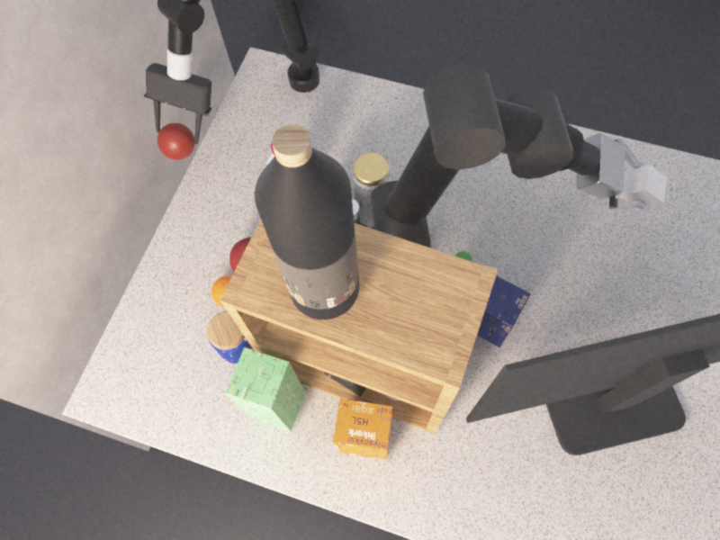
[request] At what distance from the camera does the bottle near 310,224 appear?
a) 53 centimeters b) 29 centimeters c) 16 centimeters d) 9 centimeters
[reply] a)
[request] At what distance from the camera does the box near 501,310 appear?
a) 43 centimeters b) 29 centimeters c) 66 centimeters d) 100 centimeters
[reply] d)
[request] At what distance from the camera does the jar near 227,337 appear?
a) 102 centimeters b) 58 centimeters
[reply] a)
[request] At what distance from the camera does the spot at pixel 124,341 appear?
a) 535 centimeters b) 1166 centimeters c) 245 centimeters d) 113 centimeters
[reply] d)
